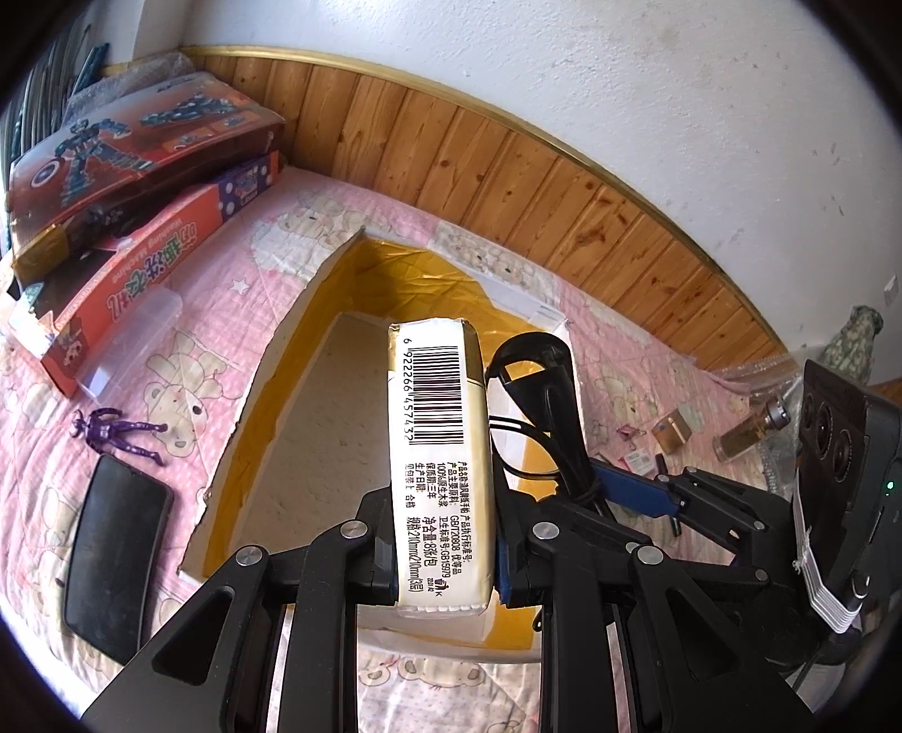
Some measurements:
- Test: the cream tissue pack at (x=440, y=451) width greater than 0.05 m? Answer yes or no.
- No.
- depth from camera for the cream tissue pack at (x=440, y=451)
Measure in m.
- About 0.078 m.
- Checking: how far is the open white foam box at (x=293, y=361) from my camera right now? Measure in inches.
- About 10.2 in.
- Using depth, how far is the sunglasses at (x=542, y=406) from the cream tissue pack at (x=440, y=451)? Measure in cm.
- About 7.6 cm.
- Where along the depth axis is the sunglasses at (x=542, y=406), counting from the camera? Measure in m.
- About 0.142 m.
